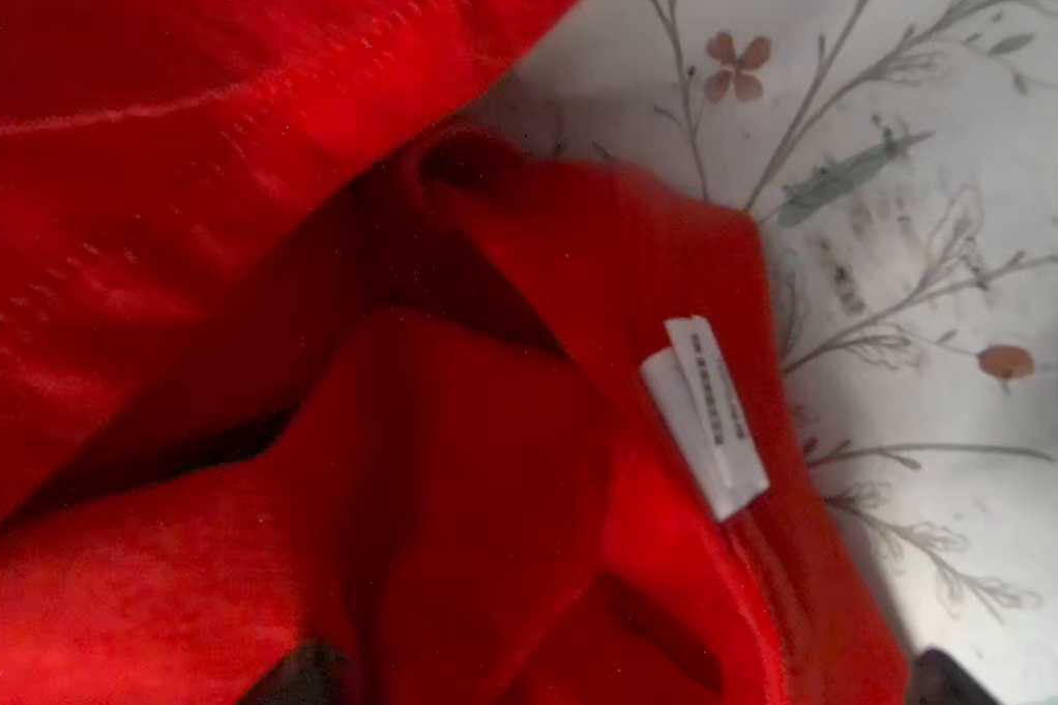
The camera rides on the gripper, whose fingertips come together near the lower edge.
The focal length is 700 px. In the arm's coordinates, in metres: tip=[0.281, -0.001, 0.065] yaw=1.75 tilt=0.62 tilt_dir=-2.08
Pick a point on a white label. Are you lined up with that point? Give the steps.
White label: pixel (709, 415)
Going straight down, the gripper lands at: (743, 527)
Gap right in the image: about 0.006 m, ignoring height (the point only appears left of the landing spot because of the viewpoint)
Gap up in the image: about 0.031 m
Image right, in the arm's axes = (cos(yaw), sin(yaw)) = (cos(1.75), sin(1.75)) = (-0.178, 0.984)
Image up, in the arm's axes = (-sin(yaw), cos(yaw)) = (-0.984, -0.178)
Move = gap right * image right + gap up * image up = 0.006 * (-0.178, 0.984) + 0.031 * (-0.984, -0.178) = (-0.032, 0.000) m
Goal = tip + move = (0.281, -0.001) + (-0.032, 0.000) = (0.249, -0.001) m
Distance to move = sqrt((-0.032)^2 + 0.000^2) = 0.032 m
Lined up (within 0.02 m)? 0.032 >= 0.02, so no
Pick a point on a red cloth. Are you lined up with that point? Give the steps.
Red cloth: pixel (200, 224)
Going straight down, the gripper lands at: (743, 527)
Gap right in the image: about -0.053 m
Gap up in the image: about 0.058 m
Image right, in the arm's axes = (cos(yaw), sin(yaw)) = (cos(1.75), sin(1.75)) = (-0.178, 0.984)
Image up, in the arm's axes = (-sin(yaw), cos(yaw)) = (-0.984, -0.178)
Move = gap right * image right + gap up * image up = -0.053 * (-0.178, 0.984) + 0.058 * (-0.984, -0.178) = (-0.048, -0.062) m
Goal = tip + move = (0.281, -0.001) + (-0.048, -0.062) = (0.233, -0.063) m
Distance to move = sqrt((-0.048)^2 + (-0.062)^2) = 0.078 m
Lined up (within 0.02 m)? 0.078 >= 0.02, so no
